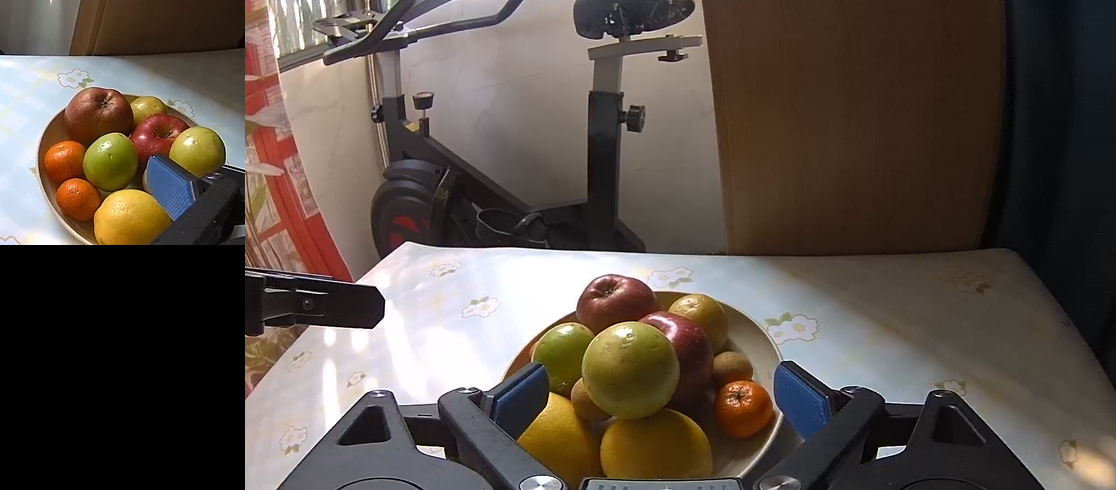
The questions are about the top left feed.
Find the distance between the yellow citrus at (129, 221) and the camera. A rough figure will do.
24 centimetres.
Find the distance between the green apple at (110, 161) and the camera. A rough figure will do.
26 centimetres.
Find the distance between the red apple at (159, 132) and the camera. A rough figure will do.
30 centimetres.
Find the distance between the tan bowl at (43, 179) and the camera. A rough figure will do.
28 centimetres.
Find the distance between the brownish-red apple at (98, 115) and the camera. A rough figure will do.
31 centimetres.
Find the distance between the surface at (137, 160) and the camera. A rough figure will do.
28 centimetres.
